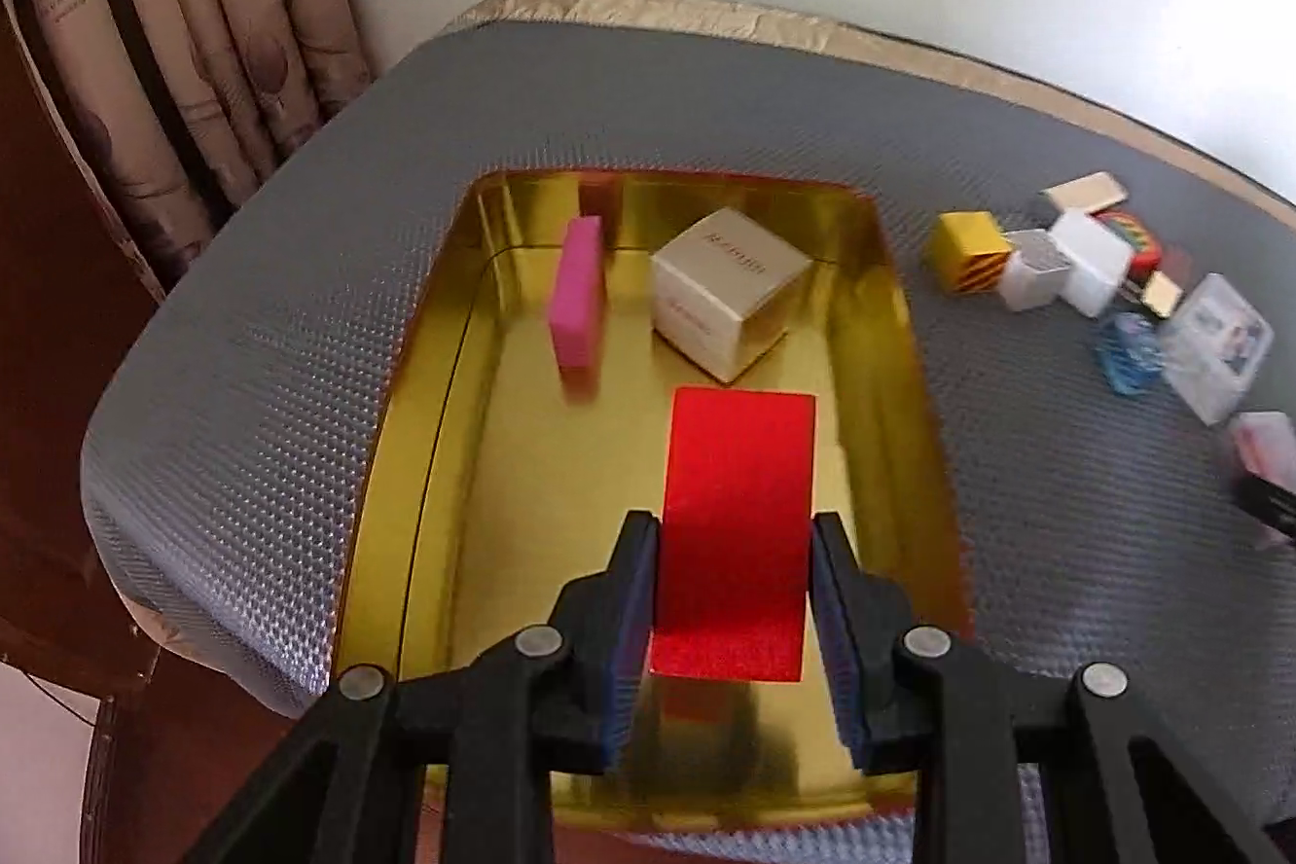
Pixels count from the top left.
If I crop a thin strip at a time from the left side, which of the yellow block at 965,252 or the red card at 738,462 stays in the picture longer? the yellow block
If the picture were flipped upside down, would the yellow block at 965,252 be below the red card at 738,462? yes
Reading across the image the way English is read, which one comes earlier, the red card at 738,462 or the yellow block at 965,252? the red card
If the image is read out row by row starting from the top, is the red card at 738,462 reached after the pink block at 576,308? yes
